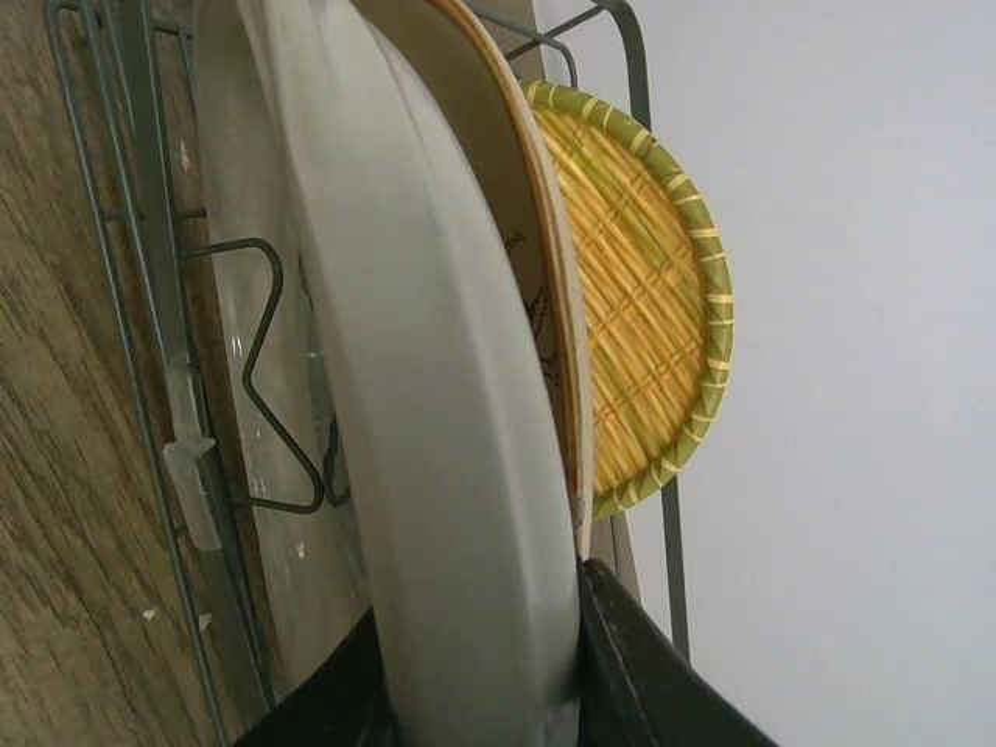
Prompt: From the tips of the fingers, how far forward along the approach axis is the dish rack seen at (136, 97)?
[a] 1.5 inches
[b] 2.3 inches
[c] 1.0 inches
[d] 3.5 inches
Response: [b] 2.3 inches

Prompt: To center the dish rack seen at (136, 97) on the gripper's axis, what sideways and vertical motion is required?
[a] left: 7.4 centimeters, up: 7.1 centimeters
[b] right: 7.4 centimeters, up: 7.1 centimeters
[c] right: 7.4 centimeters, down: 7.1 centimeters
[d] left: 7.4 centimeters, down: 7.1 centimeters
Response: [a] left: 7.4 centimeters, up: 7.1 centimeters

